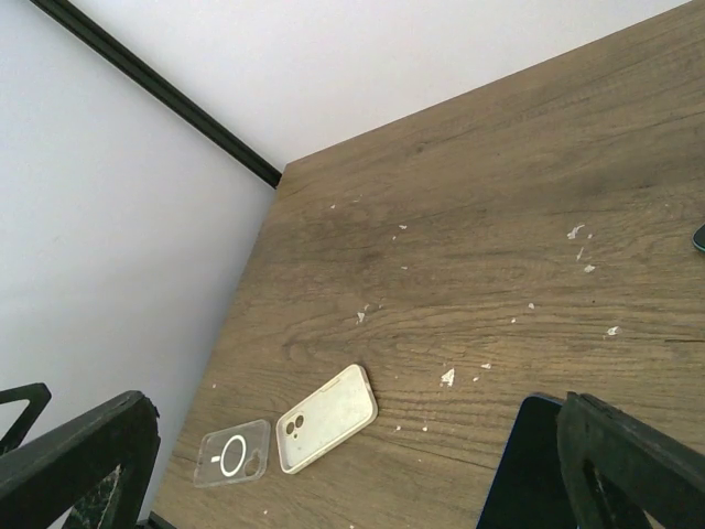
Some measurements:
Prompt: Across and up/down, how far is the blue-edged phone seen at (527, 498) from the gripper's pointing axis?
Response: Right 5.5 in; down 9.6 in.

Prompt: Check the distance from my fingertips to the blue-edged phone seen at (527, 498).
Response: 12.7 in.

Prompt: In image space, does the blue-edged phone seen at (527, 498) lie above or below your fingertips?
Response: Below.

